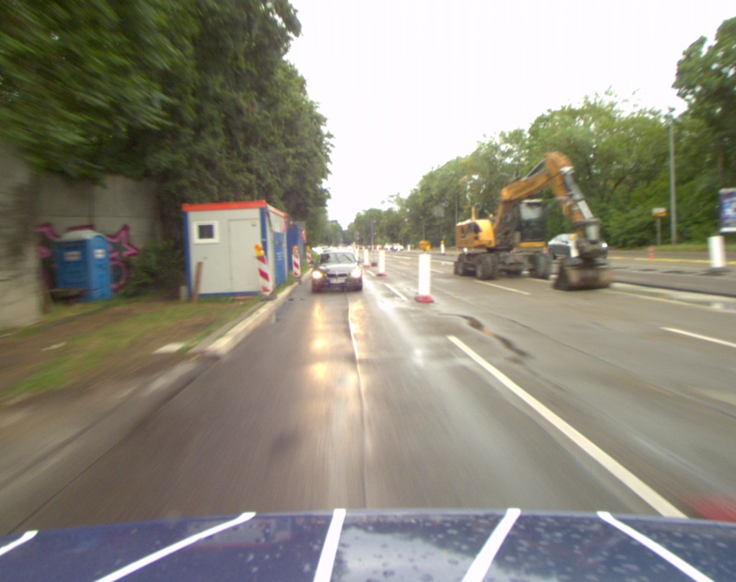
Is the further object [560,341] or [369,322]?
[369,322]

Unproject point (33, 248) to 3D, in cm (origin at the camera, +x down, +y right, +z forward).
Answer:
(-93, -734, 1084)

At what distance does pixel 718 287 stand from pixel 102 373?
15707 millimetres

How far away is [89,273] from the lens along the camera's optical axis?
14.9 metres

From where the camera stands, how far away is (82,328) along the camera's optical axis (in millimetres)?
10772

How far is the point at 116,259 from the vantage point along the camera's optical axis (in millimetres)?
17437

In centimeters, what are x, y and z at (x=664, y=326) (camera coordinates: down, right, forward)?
(61, 525, 958)

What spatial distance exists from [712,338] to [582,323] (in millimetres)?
2232

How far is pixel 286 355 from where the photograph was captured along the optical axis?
26.5ft

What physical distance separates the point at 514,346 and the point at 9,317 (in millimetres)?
9491

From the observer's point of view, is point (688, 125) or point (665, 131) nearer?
point (688, 125)

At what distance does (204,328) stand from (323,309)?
149 inches

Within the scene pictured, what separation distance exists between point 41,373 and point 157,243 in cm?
1149

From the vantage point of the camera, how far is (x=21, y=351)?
8540 millimetres

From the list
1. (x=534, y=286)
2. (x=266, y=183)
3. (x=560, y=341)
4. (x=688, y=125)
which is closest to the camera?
(x=560, y=341)

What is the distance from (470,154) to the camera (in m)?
75.0

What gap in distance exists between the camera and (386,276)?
25971 millimetres

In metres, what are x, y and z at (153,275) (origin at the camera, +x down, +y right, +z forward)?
(-0.54, -7.38, 17.22)

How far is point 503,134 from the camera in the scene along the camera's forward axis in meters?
70.8

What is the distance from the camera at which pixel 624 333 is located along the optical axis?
9.14 m

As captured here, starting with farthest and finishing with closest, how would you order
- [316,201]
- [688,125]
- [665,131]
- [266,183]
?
[316,201] > [665,131] > [688,125] > [266,183]

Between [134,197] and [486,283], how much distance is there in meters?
13.3

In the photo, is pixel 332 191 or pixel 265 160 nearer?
pixel 265 160
